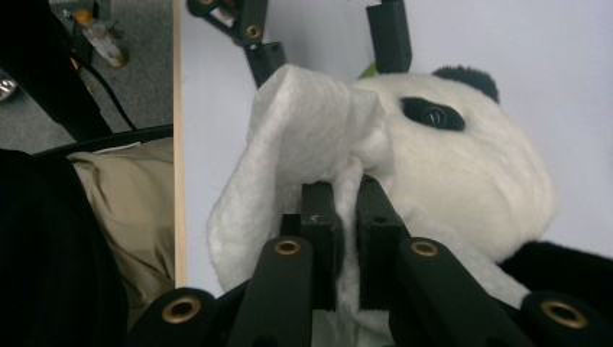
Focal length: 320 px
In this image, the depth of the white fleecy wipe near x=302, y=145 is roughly 87 mm.
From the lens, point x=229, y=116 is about 242 mm away.
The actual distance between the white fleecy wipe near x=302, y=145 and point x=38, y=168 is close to 337 mm.
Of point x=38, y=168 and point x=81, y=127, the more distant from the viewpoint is point x=81, y=127.
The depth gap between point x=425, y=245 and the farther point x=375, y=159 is 28 mm.
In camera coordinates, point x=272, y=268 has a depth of 63 mm.
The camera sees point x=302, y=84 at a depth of 80 mm.
